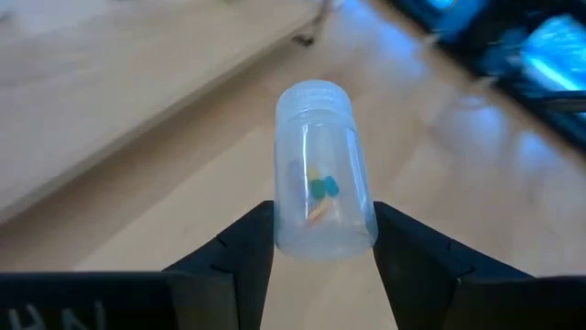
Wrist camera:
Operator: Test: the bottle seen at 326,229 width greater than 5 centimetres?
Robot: No.
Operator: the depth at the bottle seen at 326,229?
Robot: I'd say 8.6 centimetres.
